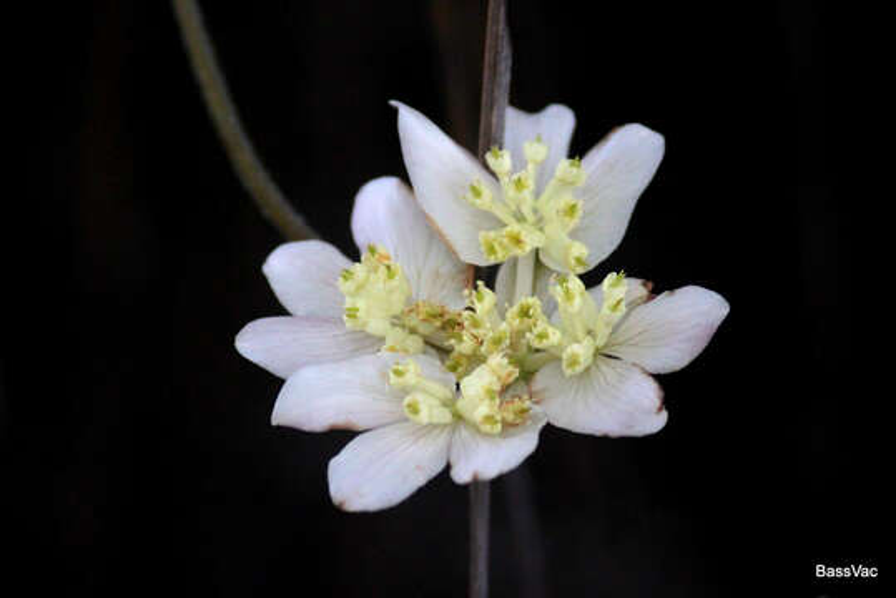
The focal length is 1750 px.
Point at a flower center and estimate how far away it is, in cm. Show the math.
Position in the image: (469, 401)
Endpoints: (389, 382), (531, 404)
Apparent span = √((531 - 389)² + (404 - 382)²) = 144 px
Real span ≈ 1.1 cm
Distance from the camera = focal length · real span / apparent span = 1750 · 1.1 / 144 = 13.4 cm
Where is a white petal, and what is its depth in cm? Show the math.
Position in the image: (446, 183)
Endpoints: (398, 102), (486, 264)
Apparent span = √((486 - 398)² + (264 - 102)²) = 184 px
Real span ≈ 1.5 cm
Distance from the camera = focal length · real span / apparent span = 1750 · 1.5 / 184 = 14.3 cm
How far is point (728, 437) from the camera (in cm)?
19.7
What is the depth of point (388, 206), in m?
0.147
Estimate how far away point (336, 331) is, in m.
0.144
